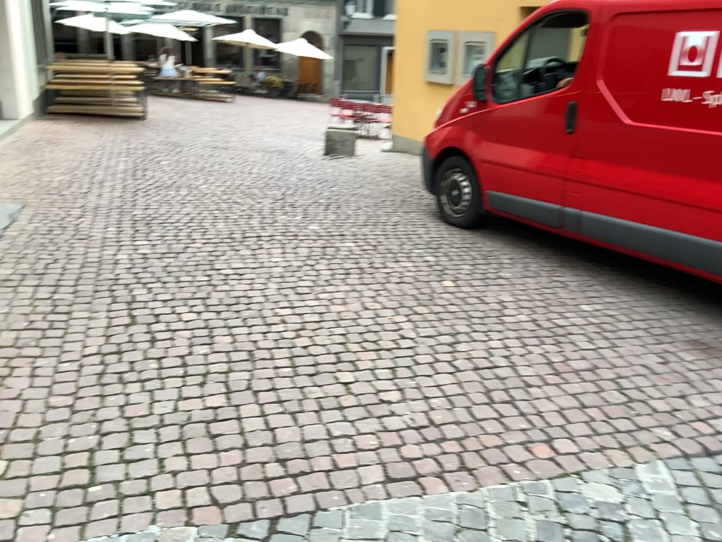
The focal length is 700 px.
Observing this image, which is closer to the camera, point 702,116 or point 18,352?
point 18,352

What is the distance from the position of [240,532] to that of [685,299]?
3516 mm

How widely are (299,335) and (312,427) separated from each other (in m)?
0.95

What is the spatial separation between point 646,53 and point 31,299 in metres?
3.95

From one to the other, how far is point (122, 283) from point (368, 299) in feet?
5.12

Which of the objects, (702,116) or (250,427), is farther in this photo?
(702,116)

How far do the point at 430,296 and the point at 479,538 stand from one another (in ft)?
7.52

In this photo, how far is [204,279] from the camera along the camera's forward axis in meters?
4.51

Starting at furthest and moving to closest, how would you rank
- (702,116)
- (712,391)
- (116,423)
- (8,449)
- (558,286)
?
1. (558,286)
2. (702,116)
3. (712,391)
4. (116,423)
5. (8,449)

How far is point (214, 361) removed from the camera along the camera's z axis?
340 cm

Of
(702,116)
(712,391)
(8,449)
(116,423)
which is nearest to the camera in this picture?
(8,449)

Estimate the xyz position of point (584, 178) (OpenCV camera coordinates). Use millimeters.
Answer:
(1477, -612, 4585)

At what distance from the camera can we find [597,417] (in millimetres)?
3028

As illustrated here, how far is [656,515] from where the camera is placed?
2.38m

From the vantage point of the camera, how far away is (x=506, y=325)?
4.01m

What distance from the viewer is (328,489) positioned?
8.03 ft

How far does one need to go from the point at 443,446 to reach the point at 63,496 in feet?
4.56

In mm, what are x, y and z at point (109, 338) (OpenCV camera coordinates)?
(-1306, 352, 3623)

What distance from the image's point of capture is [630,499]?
247cm

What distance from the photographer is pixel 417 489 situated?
2469mm

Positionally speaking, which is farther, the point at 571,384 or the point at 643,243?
the point at 643,243

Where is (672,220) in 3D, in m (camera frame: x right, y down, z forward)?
(1.87, -0.30, 4.15)

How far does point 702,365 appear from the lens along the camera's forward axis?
3.60 m
